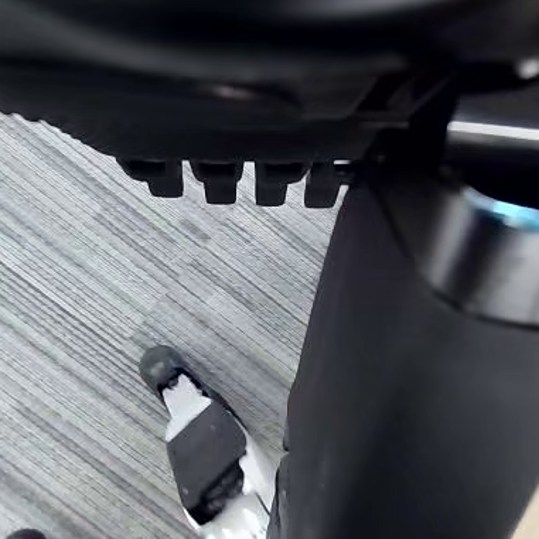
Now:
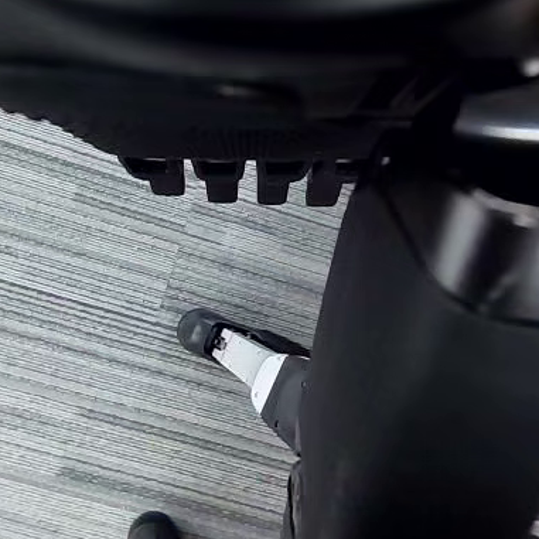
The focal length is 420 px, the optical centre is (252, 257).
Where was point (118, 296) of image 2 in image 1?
[96, 314]
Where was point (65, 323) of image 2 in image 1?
[40, 320]
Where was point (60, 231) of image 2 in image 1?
[70, 239]
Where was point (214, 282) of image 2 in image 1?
[185, 333]
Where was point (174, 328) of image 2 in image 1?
[134, 361]
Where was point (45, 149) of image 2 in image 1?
[88, 166]
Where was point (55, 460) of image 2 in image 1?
out of view
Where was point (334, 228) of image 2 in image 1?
[306, 325]
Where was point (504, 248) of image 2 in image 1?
on the gripper
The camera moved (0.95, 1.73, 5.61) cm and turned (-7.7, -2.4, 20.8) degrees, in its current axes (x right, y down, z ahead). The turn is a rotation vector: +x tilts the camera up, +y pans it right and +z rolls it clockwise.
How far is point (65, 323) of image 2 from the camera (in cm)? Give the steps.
Same point in image 1: (40, 320)
Lens distortion: small
Without the rotation = (40, 320) rotated by (7.7, 2.4, -20.8) degrees = (90, 329)
Disparity in x = 90 - 65 = 25 px
Pixels from centre = 90 - 252 = -162 px
Depth = (focal length · move right - pixels from centre · move ahead) / disparity = (420 · 0.95 - (-162) · 5.61) / 25 = (399 - (-908.82)) / 25 = 1307.82 / 25 = 52.3 cm
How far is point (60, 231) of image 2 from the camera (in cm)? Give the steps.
Same point in image 1: (70, 239)
Lens distortion: small
Without the rotation = (70, 239) rotated by (7.7, 2.4, -20.8) degrees = (85, 246)
Disparity in x = 85 - 60 = 25 px
Pixels from centre = 85 - 252 = -167 px
Depth = (focal length · move right - pixels from centre · move ahead) / disparity = (420 · 0.95 - (-167) · 5.61) / 25 = (399 - (-936.87)) / 25 = 1335.87 / 25 = 53.4 cm
